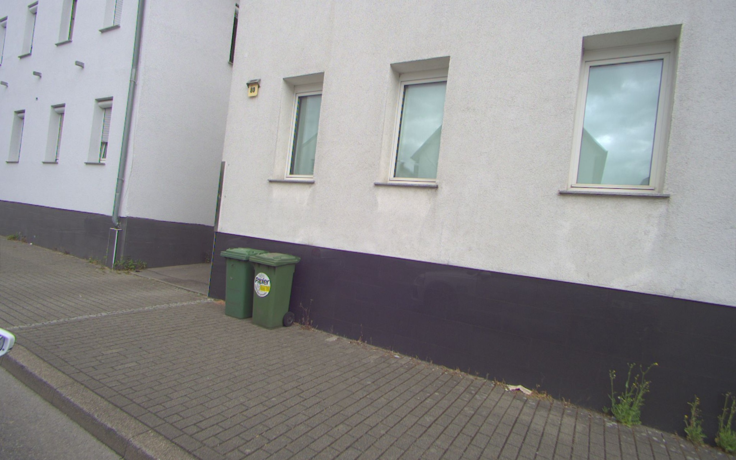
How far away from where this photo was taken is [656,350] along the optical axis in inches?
129

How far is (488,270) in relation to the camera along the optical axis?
4047mm

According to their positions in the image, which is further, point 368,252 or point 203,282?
point 203,282

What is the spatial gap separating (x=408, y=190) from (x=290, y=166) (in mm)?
2220

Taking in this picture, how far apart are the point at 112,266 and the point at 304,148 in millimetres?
4960

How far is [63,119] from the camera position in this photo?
9.58 metres

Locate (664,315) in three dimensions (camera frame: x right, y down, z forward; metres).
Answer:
(2.56, 0.62, 3.28)

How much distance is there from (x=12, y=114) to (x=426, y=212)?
13179mm

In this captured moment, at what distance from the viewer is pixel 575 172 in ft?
12.9

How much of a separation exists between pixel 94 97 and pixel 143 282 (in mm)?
4778

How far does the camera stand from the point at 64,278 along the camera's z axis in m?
6.64

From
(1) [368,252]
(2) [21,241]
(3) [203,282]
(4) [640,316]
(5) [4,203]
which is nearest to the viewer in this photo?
(4) [640,316]

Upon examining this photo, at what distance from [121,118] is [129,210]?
194cm

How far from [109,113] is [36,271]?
3774 millimetres

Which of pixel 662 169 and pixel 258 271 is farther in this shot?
pixel 258 271

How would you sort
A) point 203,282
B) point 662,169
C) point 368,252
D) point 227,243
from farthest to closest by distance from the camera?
point 203,282, point 227,243, point 368,252, point 662,169

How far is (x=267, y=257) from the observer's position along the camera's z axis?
4.94m

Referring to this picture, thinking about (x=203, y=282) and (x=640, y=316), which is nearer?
(x=640, y=316)

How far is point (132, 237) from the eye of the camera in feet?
25.8

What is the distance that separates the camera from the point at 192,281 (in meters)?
7.44

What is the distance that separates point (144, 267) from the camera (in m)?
8.10

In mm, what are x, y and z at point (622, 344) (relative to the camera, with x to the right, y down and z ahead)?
(2274, 897, 3403)

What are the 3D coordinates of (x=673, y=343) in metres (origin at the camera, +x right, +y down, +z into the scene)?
(2.59, 0.84, 3.22)
